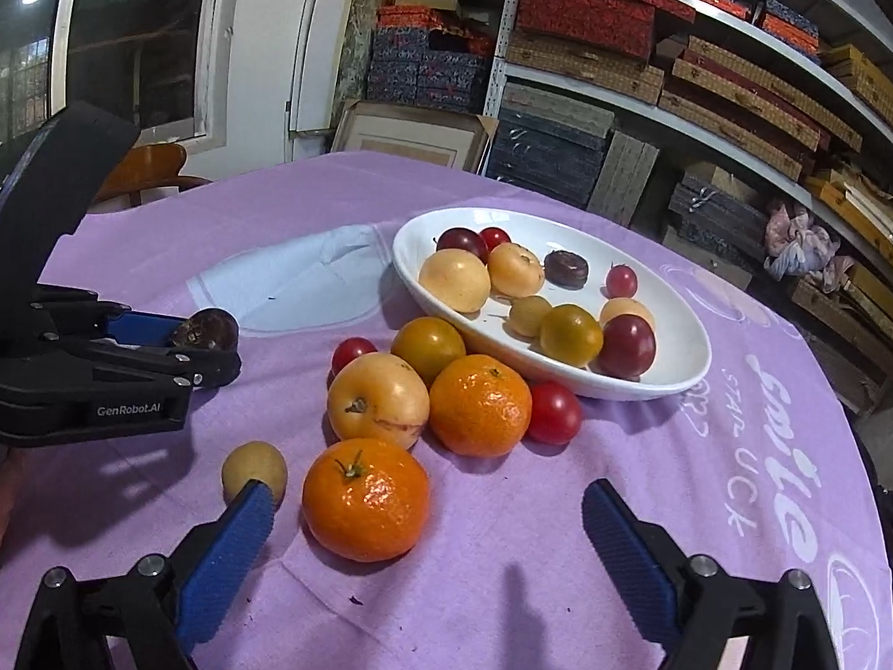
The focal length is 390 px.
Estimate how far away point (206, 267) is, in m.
0.284
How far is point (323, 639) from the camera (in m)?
0.111
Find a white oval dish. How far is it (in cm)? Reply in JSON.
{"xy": [684, 347], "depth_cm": 25.6}
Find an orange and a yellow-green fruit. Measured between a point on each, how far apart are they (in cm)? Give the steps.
Orange: at (363, 490), depth ≈ 11.9 cm
Yellow-green fruit: at (254, 462), depth ≈ 13.9 cm
Offset in the image plane ≈ 4.7 cm
Depth offset = 13.9 - 11.9 = 2.0 cm
Straight-line distance = sqrt(offset in the image plane^2 + depth offset^2) = sqrt(4.7^2 + 2.0^2) = 5.1 cm
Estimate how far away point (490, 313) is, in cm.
26.6
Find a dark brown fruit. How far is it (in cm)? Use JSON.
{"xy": [211, 327], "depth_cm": 19.3}
